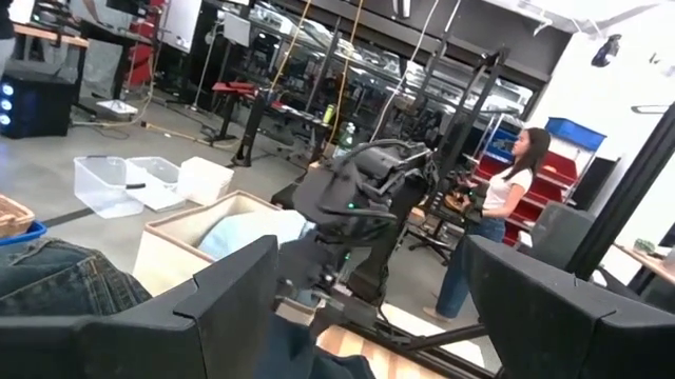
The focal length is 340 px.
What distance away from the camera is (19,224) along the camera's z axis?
1584 millimetres

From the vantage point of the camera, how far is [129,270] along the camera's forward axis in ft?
6.262

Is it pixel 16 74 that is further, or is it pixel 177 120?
pixel 177 120

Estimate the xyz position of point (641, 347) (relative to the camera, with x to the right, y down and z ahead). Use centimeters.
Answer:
(4.4, 2.3, 5.0)

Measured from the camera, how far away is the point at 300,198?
35.9 cm

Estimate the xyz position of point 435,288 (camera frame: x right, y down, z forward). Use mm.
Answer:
(886, 902, 3208)

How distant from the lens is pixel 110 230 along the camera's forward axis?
2166mm

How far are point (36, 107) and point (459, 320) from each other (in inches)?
152.56

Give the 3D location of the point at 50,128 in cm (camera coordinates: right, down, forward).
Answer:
(-250.3, -55.4, 291.2)

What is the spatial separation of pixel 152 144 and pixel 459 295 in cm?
338.2

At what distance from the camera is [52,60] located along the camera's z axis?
3060 millimetres

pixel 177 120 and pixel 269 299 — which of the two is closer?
pixel 269 299

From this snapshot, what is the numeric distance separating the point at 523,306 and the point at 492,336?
0.018 m

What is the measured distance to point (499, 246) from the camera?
93 millimetres

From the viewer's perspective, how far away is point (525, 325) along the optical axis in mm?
76

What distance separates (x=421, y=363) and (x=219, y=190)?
2.511 metres

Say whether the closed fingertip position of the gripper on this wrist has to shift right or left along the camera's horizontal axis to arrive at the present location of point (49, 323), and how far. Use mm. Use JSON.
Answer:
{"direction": "left", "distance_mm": 40}

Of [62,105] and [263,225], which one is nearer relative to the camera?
[263,225]

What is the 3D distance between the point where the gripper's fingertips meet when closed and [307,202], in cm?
25.0

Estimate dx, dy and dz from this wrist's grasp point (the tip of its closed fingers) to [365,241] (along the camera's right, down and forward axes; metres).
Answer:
(0.019, 0.038, 0.291)

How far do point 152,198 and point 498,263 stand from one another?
2855 millimetres

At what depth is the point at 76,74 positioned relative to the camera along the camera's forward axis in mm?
3088

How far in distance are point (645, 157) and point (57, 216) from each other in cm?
272.8

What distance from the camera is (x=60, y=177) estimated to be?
2.499 meters

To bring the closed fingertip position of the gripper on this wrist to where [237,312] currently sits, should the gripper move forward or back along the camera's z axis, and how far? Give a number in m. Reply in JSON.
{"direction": "back", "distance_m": 0.035}

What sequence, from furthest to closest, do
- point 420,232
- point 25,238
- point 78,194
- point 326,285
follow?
point 420,232
point 78,194
point 25,238
point 326,285

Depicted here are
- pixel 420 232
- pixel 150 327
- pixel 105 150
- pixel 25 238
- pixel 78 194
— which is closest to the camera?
pixel 150 327
